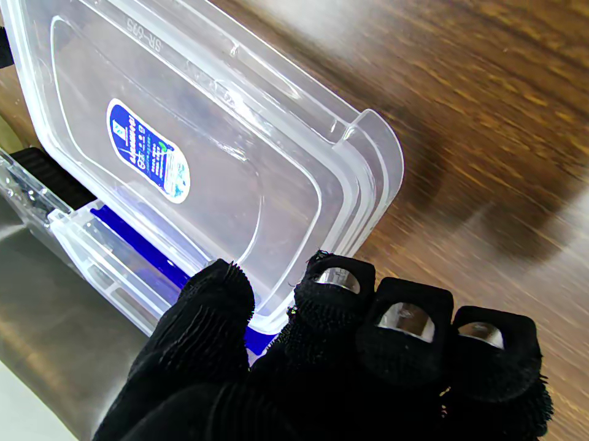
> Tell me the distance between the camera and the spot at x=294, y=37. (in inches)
4 inches
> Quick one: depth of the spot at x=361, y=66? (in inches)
4 inches
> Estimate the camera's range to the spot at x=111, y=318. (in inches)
23 inches
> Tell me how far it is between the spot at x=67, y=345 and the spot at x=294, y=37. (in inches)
25 inches
